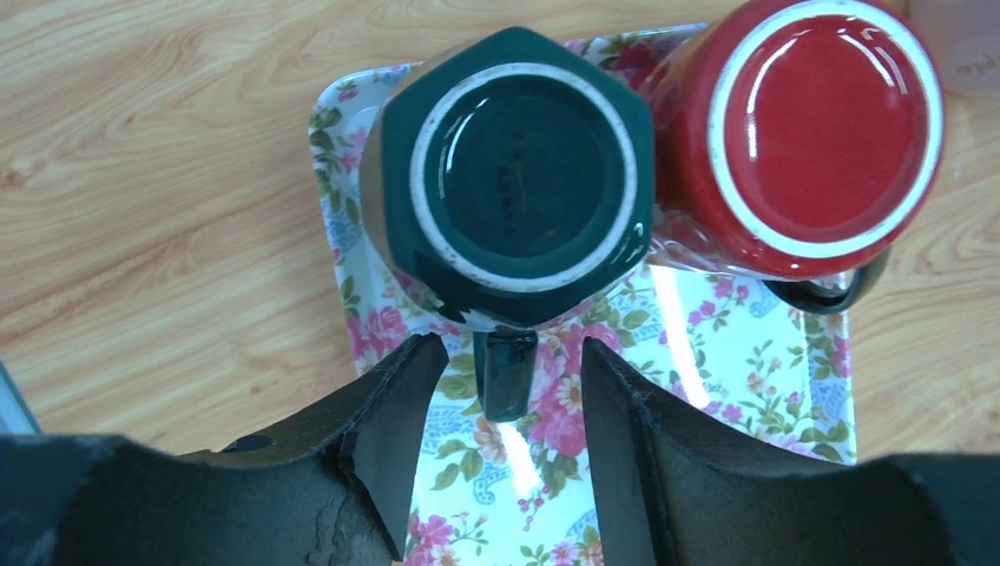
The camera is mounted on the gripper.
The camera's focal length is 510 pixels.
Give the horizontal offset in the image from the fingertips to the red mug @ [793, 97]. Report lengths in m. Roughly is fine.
right 0.08 m
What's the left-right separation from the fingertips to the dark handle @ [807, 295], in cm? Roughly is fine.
right 12 cm
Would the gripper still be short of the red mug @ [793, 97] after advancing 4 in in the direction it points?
nope
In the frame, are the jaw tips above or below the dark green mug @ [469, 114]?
below
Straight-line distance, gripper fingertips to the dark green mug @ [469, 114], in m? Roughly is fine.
0.07 m
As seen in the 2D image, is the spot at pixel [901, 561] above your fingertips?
nope
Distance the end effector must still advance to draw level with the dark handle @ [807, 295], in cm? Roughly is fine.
5 cm
